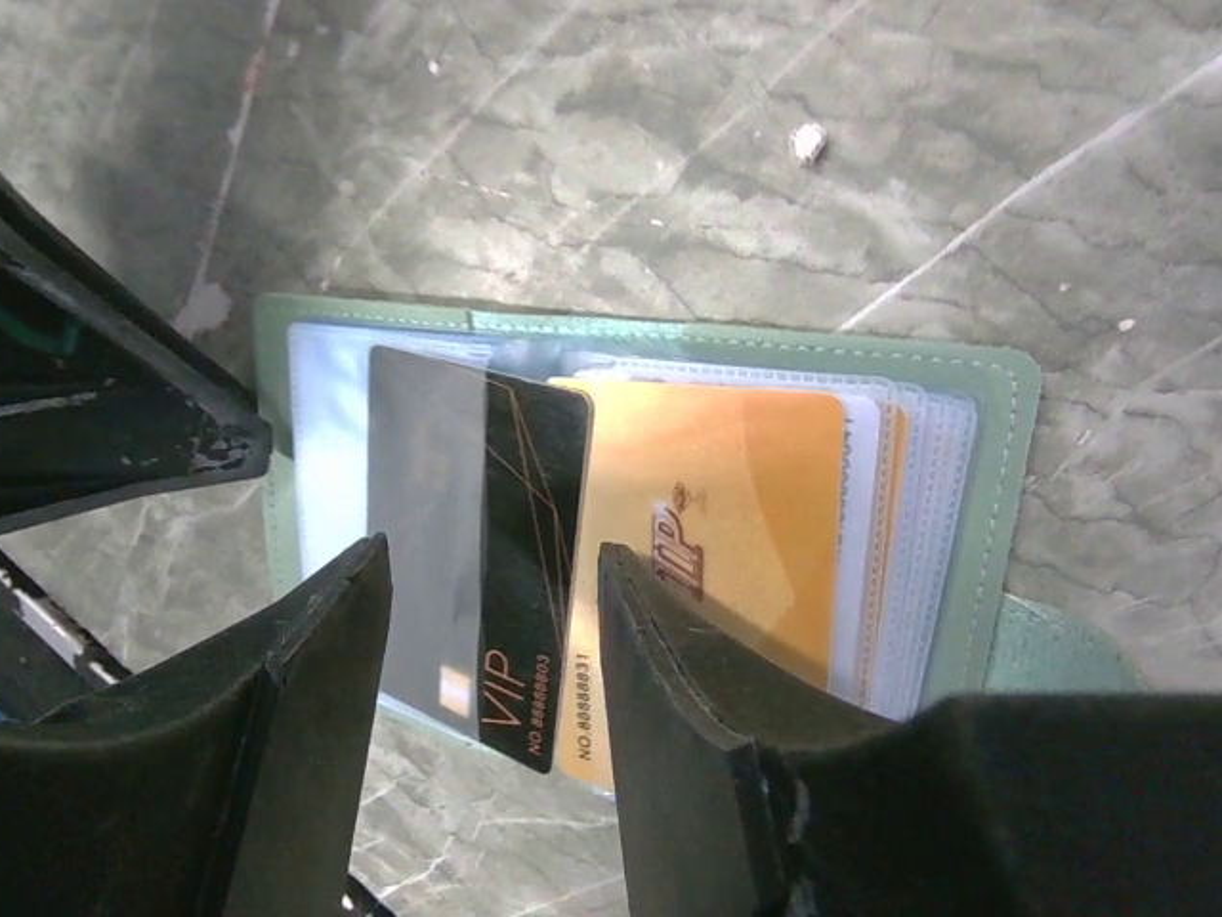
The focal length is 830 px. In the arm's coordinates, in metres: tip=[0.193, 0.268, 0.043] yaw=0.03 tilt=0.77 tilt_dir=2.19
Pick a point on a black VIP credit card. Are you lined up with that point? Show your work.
Black VIP credit card: at (508, 516)
Where the gripper would land, going straight down: (536, 529)
Gap right in the picture ~ -0.007 m
Gap up in the picture ~ 0.001 m
Picture right, in the arm's axes = (cos(yaw), sin(yaw)) = (cos(0.03), sin(0.03)) = (1.000, 0.030)
Picture up, in the arm's axes = (-sin(yaw), cos(yaw)) = (-0.030, 1.000)
Move = gap right * picture right + gap up * picture up = -0.007 * (1.000, 0.030) + 0.001 * (-0.030, 1.000) = (-0.007, 0.001) m
Goal = tip + move = (0.193, 0.268) + (-0.007, 0.001) = (0.186, 0.269) m
Distance to move = sqrt((-0.007)**2 + 0.001**2) = 0.007 m
Lined up (within 0.02 m)? 0.007 < 0.02, so yes
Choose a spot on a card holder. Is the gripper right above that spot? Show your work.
Card holder: at (999, 478)
Where the gripper would land, going straight down: (536, 529)
Gap right in the picture ~ 0.079 m
Gap up in the picture ~ 0.017 m
Picture right, in the arm's axes = (cos(yaw), sin(yaw)) = (cos(0.03), sin(0.03)) = (1.000, 0.030)
Picture up, in the arm's axes = (-sin(yaw), cos(yaw)) = (-0.030, 1.000)
Move = gap right * picture right + gap up * picture up = 0.079 * (1.000, 0.030) + 0.017 * (-0.030, 1.000) = (0.078, 0.019) m
Goal = tip + move = (0.193, 0.268) + (0.078, 0.019) = (0.271, 0.287) m
Distance to move = sqrt(0.078**2 + 0.019**2) = 0.080 m
Lined up (within 0.02 m)? 0.080 >= 0.02, so no
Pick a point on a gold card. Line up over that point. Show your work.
Gold card: at (728, 516)
Where the gripper would land, going straight down: (536, 529)
Gap right in the picture ~ 0.037 m
Gap up in the picture ~ 0.007 m
Picture right, in the arm's axes = (cos(yaw), sin(yaw)) = (cos(0.03), sin(0.03)) = (1.000, 0.030)
Picture up, in the arm's axes = (-sin(yaw), cos(yaw)) = (-0.030, 1.000)
Move = gap right * picture right + gap up * picture up = 0.037 * (1.000, 0.030) + 0.007 * (-0.030, 1.000) = (0.037, 0.008) m
Goal = tip + move = (0.193, 0.268) + (0.037, 0.008) = (0.230, 0.276) m
Distance to move = sqrt(0.037**2 + 0.008**2) = 0.038 m
Lined up before moving (within 0.02 m)? 0.038 >= 0.02, so no
